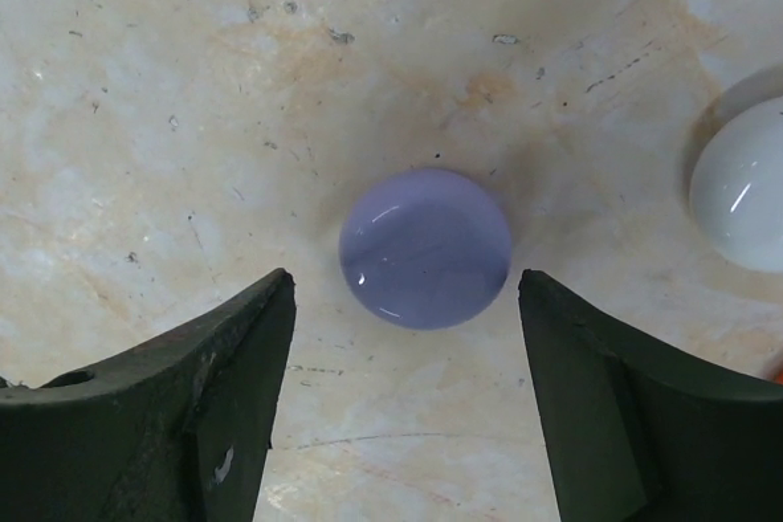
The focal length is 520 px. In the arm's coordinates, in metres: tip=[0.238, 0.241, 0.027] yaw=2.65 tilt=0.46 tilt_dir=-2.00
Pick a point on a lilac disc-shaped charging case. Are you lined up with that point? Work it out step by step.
Lilac disc-shaped charging case: pixel (425, 244)
Going straight down, the gripper lands at: (410, 278)
Offset right in the image ~ 0.005 m
Offset up in the image ~ 0.013 m
Image right, in the arm's axes = (cos(yaw), sin(yaw)) = (cos(2.65), sin(2.65)) = (-0.882, 0.472)
Image up, in the arm's axes = (-sin(yaw), cos(yaw)) = (-0.472, -0.882)
Move = offset right * image right + offset up * image up = 0.005 * (-0.882, 0.472) + 0.013 * (-0.472, -0.882) = (-0.011, -0.009) m
Target = tip + move = (0.238, 0.241) + (-0.011, -0.009) = (0.227, 0.232) m
Length of the move = sqrt((-0.011)**2 + (-0.009)**2) = 0.014 m
Lined up (within 0.02 m)? 0.014 < 0.02, so yes
